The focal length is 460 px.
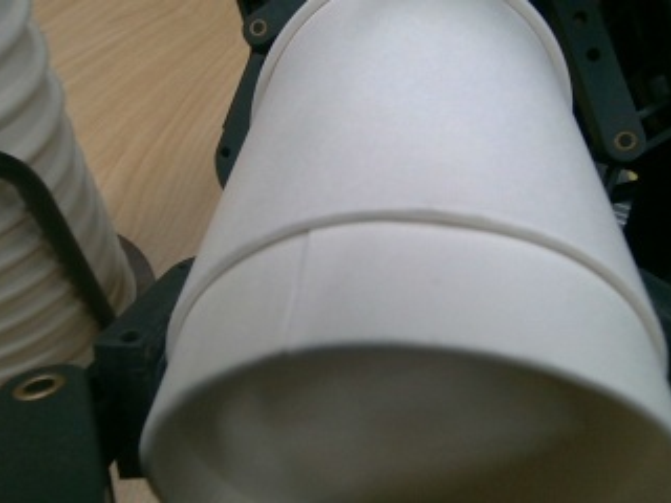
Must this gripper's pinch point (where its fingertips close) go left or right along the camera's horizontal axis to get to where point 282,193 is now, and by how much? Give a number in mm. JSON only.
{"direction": "left", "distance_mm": 21}

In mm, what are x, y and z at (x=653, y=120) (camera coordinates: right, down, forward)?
(78, -32, 108)

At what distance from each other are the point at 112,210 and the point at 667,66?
25.3 cm

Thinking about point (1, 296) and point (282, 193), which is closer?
point (282, 193)

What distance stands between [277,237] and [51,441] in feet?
0.123

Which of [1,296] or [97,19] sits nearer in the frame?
[1,296]

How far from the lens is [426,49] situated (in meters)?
0.074

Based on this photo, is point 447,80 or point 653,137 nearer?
point 447,80

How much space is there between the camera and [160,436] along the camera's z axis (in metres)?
0.064

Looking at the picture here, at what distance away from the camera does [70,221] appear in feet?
0.466

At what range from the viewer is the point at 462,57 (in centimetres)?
7.3

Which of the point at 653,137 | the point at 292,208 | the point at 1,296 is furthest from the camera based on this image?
the point at 1,296

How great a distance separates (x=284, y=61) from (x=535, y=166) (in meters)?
0.055

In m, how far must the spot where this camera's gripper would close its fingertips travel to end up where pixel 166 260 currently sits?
0.162

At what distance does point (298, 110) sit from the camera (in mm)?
75

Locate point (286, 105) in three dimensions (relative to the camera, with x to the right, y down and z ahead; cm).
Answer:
(-0.8, -2.5, 7.8)

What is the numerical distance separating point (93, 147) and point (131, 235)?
7.7 cm

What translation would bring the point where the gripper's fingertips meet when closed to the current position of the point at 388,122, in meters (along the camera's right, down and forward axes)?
(-0.006, -0.026, -0.049)

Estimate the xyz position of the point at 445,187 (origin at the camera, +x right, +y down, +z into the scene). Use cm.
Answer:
(1.3, -0.8, 5.5)

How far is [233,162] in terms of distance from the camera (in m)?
0.122

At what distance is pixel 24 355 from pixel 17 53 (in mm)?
98

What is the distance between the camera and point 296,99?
7.7 cm

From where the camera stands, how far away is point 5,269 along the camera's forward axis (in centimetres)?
12.9

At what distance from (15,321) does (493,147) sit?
15.0cm

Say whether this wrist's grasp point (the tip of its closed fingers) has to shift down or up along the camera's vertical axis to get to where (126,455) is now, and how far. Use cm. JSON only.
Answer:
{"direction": "down", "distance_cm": 2.6}

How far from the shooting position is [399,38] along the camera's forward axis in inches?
2.99

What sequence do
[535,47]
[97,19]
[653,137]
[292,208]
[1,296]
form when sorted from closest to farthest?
[292,208] → [535,47] → [653,137] → [1,296] → [97,19]
